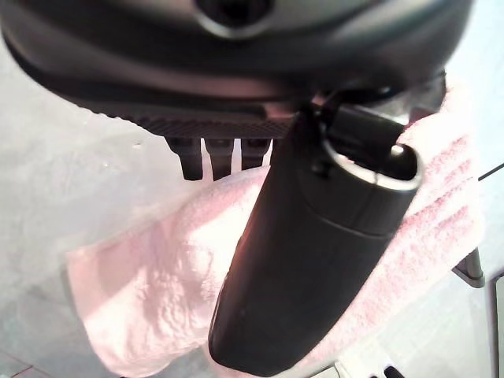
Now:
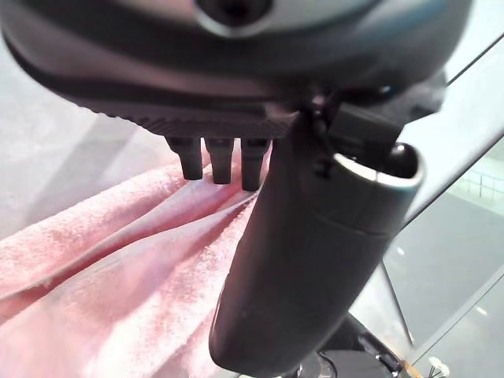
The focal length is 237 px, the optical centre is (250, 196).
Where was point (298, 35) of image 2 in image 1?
on the gripper
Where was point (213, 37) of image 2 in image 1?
on the gripper
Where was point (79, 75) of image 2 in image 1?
on the gripper
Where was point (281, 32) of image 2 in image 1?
on the gripper
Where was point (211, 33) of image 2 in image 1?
on the gripper
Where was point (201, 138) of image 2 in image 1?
on the gripper
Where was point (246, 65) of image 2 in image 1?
on the gripper
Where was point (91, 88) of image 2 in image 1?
on the gripper
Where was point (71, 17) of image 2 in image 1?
on the gripper
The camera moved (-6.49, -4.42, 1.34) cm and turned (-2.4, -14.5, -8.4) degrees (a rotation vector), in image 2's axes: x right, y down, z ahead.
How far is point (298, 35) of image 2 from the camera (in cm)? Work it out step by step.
Same point in image 1: it moves with the camera, so can't triangulate
Estimated depth ≈ 4.3 cm
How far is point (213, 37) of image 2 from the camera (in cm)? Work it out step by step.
Same point in image 1: it moves with the camera, so can't triangulate
Estimated depth ≈ 4.3 cm
